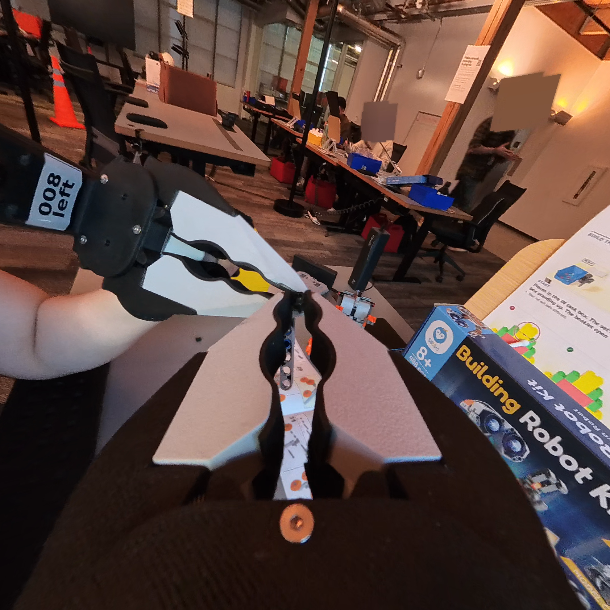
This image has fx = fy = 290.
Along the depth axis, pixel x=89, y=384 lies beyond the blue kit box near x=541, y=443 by 105mm.
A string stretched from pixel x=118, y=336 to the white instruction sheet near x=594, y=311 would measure 595mm.
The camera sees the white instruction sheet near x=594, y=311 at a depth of 369mm.
